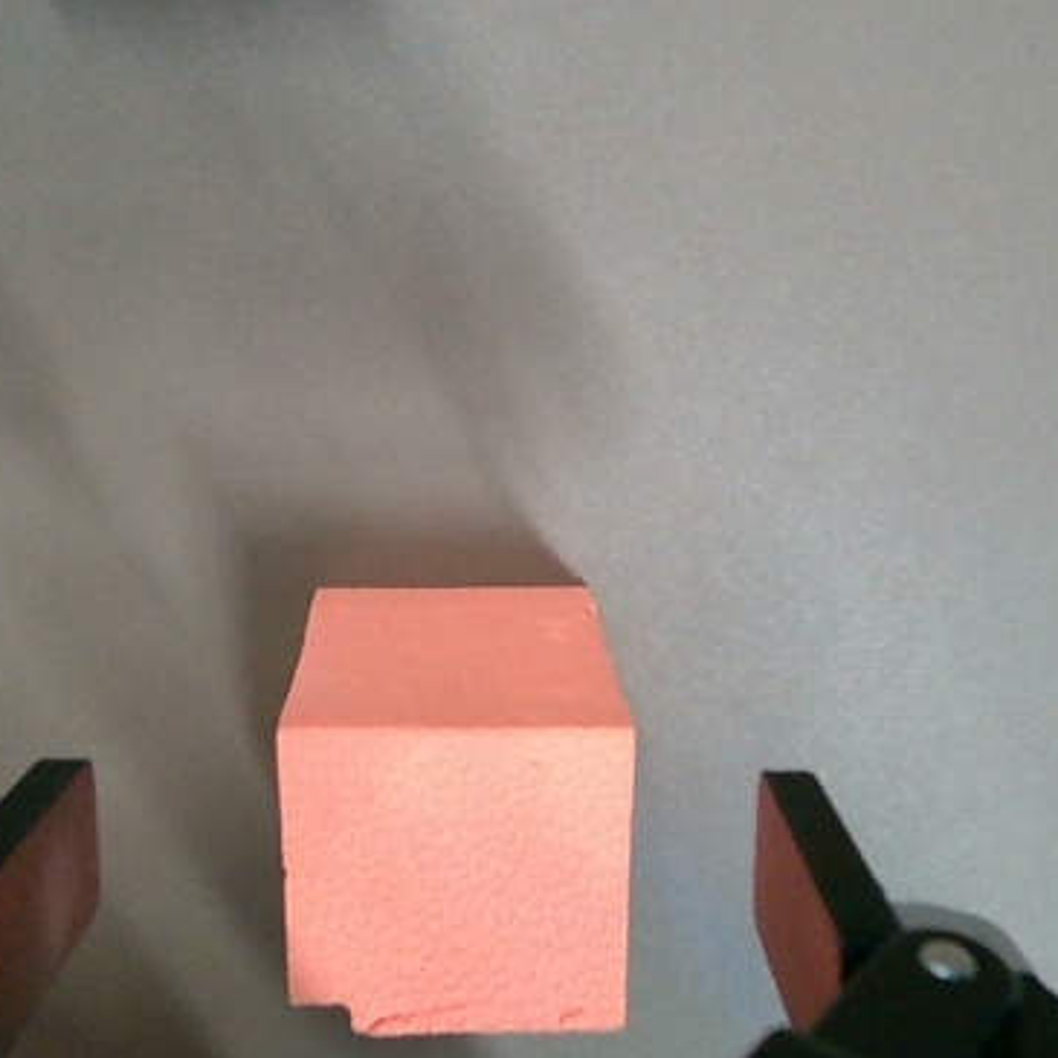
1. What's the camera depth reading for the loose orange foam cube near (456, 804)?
186 mm
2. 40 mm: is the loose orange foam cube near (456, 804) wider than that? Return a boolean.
True
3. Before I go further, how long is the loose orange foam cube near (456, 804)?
82 mm
